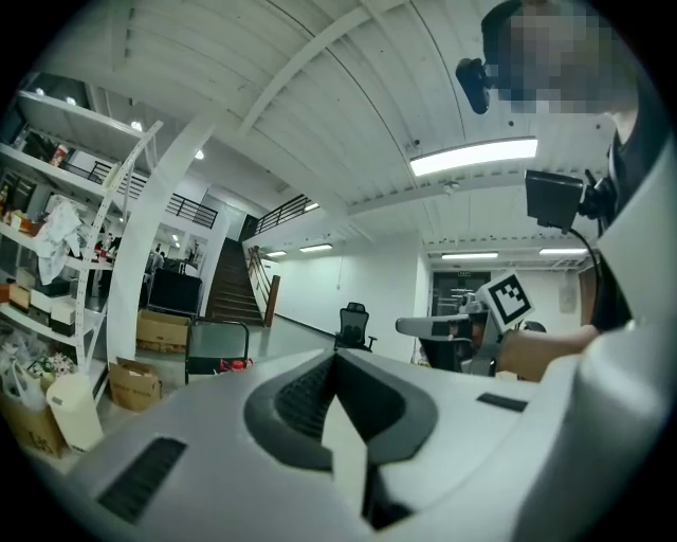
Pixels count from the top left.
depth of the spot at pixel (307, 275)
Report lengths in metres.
5.173
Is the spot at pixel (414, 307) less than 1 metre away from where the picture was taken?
no
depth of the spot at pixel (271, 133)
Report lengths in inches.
59.4
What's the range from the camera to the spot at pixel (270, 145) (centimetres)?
162.2
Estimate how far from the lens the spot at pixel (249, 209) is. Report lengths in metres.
8.178
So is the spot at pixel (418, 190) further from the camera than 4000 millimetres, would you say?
no
